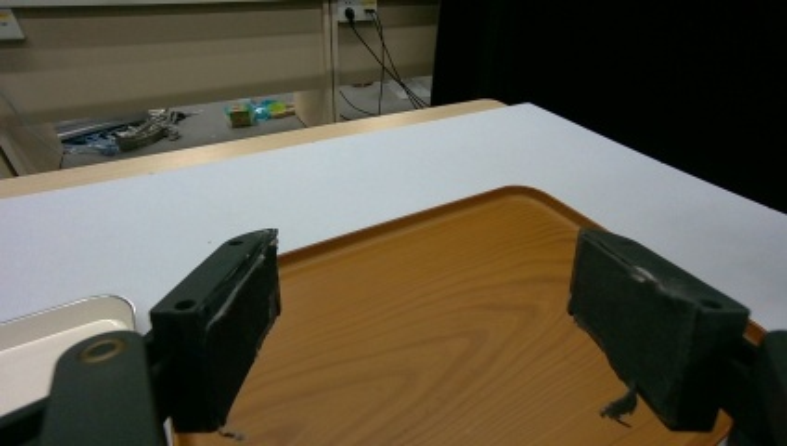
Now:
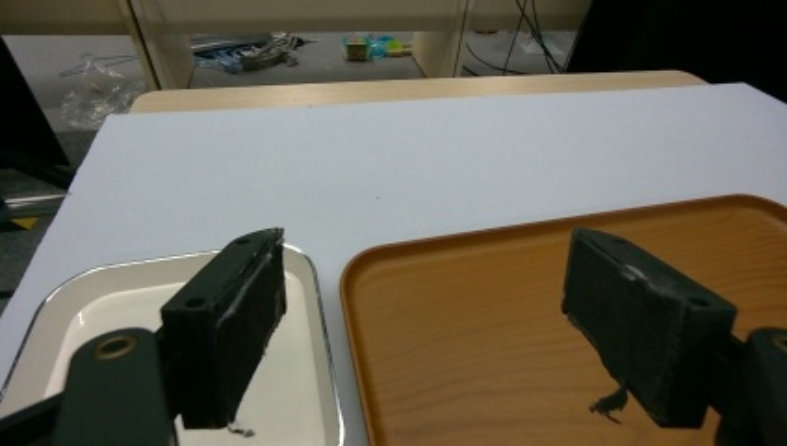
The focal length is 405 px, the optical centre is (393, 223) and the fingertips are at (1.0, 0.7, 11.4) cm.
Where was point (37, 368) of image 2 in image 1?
out of view
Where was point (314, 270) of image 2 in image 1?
[133, 311]
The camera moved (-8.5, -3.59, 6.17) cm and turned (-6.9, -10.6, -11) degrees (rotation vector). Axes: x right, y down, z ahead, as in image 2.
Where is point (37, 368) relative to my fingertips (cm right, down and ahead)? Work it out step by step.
Same point in image 1: out of view, so can't triangulate
Estimated depth: about 21.8 cm
Right of the camera: about -19.4 cm
Down from the camera: about 7.9 cm
From the fingertips = (right, down, depth) - fingertips = (-19.4, 7.9, 21.8) - (1.0, 0.7, 11.4) = (-20.4, 7.2, 10.4) cm
If I closed now, would that point be between the fingertips? no
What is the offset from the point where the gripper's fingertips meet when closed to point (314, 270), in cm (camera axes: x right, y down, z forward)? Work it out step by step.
Same point in image 1: (133, 311)
Lens distortion: small
Corrected for the turn = (133, 311) rotated by (6.9, 10.6, 11) degrees = (224, 216)
Shift in x = 224 - 314 = -90 px
Pixels from centre = 224 - 393 = -169 px
Depth = (focal length * move right - pixels from centre * move ahead) / shift = (405 * (-8.5) - (-169) * 6.17) / (-90) = (-3442.5 - (-1042.73)) / (-90) = -2399.77 / (-90) = 26.7 cm
Right of the camera = (x - centre x) * depth / focal length = (314 - 393) * 26.7 / 405 = -5.2 cm
Down from the camera = (y - centre y) * depth / focal length = (270 - 223) * 26.7 / 405 = 3.1 cm
From the fingertips = (right, down, depth) - fingertips = (-5.2, 3.1, 26.7) - (1.0, 0.7, 11.4) = (-6.2, 2.4, 15.3) cm
If I closed now, would that point be between the fingertips? no
